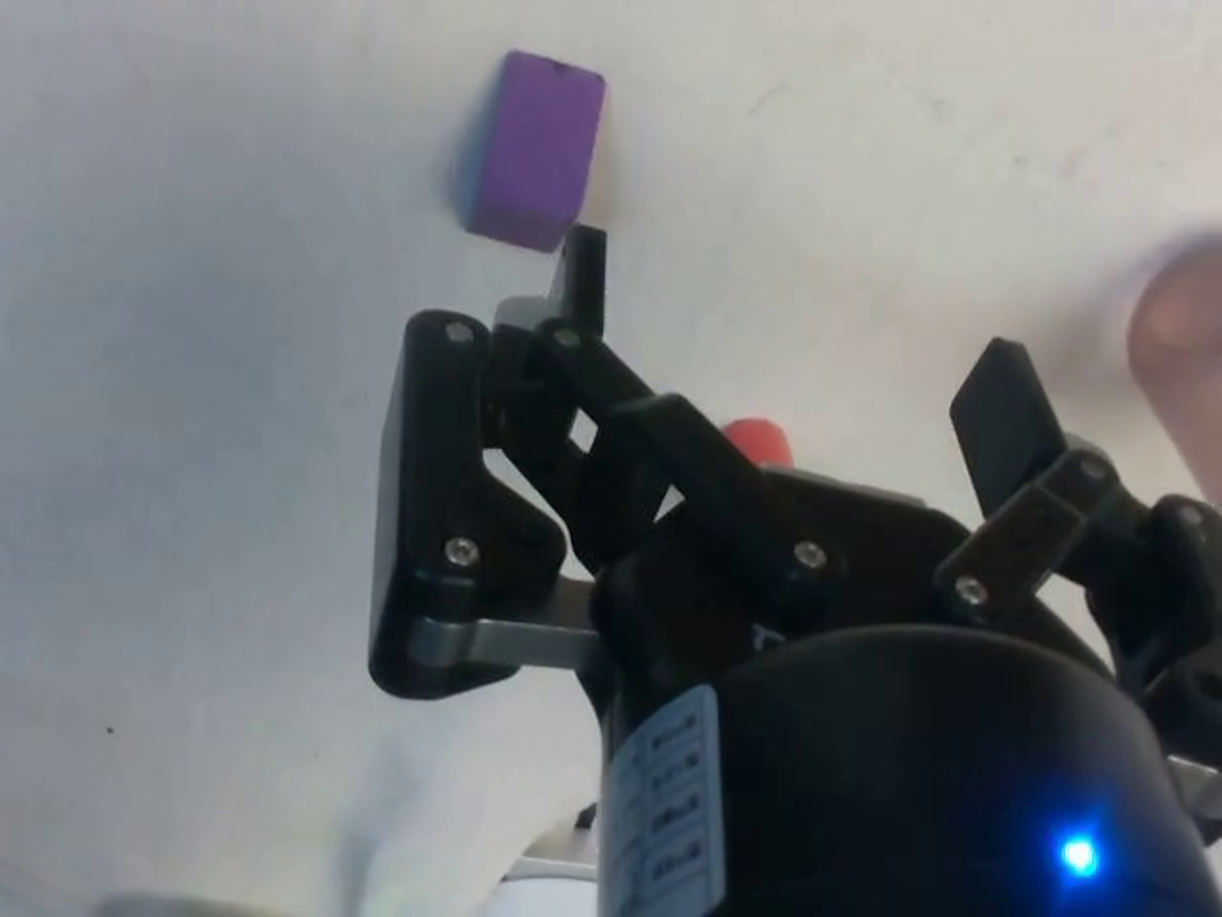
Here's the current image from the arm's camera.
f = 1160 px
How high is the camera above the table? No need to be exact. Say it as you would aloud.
thirty-three centimetres
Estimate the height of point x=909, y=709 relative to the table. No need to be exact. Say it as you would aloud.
twenty-six centimetres
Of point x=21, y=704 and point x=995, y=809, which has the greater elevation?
point x=995, y=809
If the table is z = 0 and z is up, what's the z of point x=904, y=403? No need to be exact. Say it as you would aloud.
zero centimetres
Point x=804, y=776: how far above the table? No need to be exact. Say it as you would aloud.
twenty-seven centimetres
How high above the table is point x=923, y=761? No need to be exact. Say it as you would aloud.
twenty-seven centimetres
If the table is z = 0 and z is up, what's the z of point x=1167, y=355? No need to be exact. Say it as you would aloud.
four centimetres
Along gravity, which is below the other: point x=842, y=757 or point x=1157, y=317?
point x=1157, y=317
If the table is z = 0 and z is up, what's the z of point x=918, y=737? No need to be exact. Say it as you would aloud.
twenty-six centimetres
